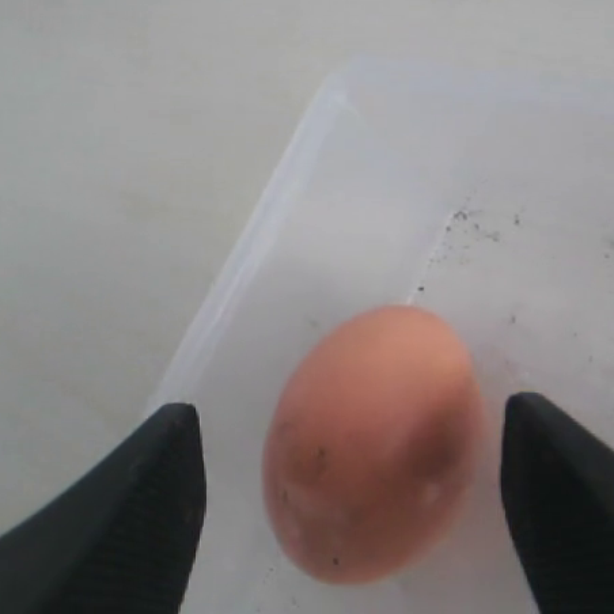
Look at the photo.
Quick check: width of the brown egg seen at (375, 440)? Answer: 4.2 cm
